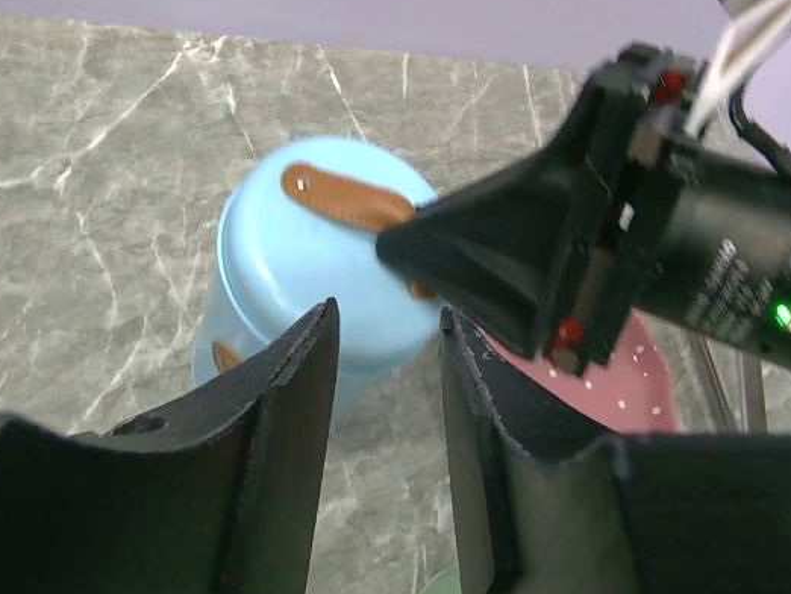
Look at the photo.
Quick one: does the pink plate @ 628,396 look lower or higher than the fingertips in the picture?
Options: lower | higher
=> lower
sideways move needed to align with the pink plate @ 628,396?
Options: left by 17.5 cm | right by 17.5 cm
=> right by 17.5 cm
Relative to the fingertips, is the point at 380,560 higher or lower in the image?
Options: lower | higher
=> lower
